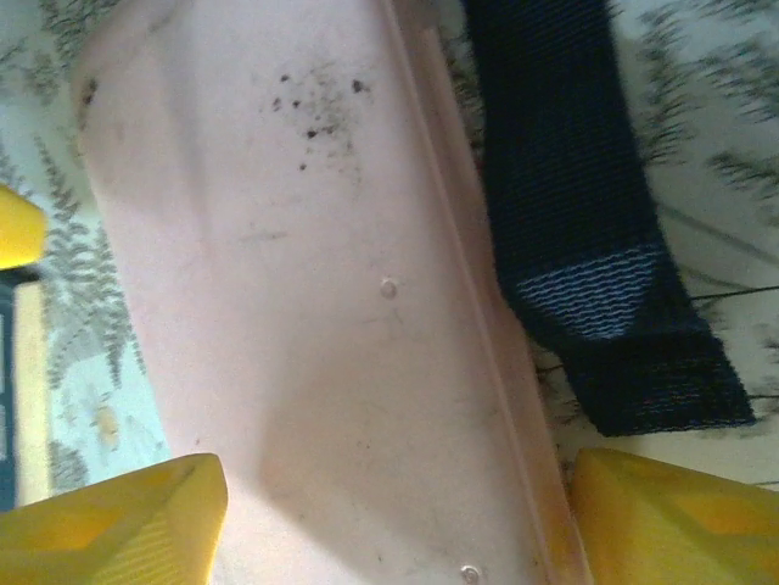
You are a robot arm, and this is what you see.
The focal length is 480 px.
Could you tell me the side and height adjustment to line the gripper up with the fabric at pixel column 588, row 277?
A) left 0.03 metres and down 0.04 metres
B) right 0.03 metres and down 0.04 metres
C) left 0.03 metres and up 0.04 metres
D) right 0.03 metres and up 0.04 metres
D)
